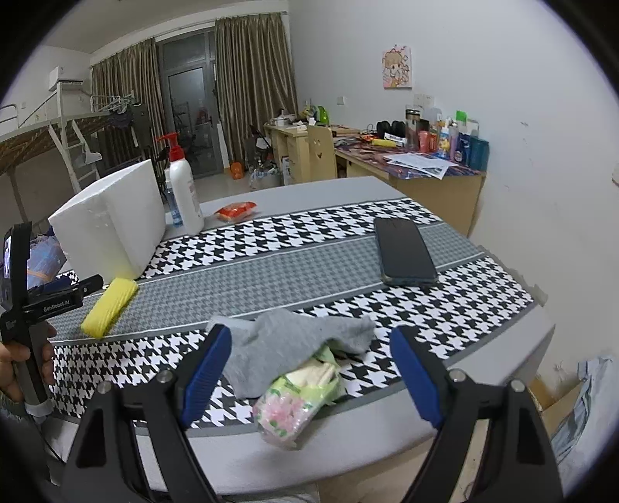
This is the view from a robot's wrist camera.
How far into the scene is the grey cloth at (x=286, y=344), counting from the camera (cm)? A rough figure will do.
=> Around 18 cm.
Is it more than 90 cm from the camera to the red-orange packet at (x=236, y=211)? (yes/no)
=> no
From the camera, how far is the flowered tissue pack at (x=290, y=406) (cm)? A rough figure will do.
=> Its depth is about 15 cm.
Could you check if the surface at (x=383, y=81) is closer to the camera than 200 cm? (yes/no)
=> yes
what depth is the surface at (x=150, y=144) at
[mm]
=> About 2651 mm from the camera.
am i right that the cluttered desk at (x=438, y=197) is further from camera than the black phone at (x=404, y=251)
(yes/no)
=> yes
